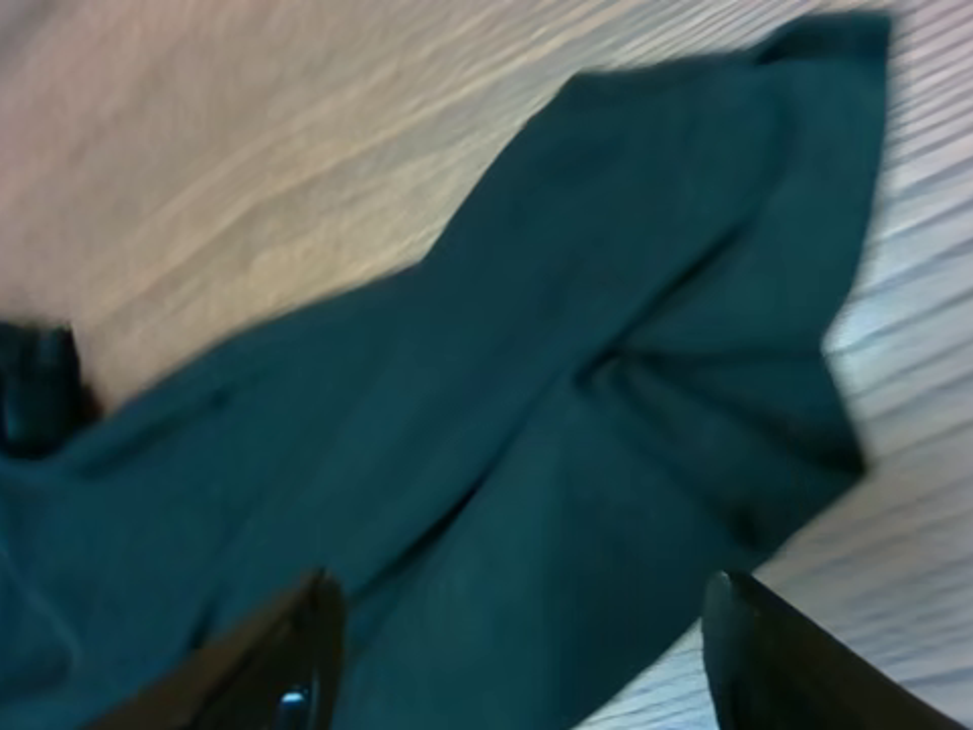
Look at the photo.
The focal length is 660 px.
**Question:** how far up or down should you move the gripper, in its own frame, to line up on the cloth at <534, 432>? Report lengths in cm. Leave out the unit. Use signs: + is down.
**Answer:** 3.6

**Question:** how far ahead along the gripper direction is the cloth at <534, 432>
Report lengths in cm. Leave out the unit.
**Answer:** 11.0

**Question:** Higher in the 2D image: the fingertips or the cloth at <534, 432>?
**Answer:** the cloth at <534, 432>

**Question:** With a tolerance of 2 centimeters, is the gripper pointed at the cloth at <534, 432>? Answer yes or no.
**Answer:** no

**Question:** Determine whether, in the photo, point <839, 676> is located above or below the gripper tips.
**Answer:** below

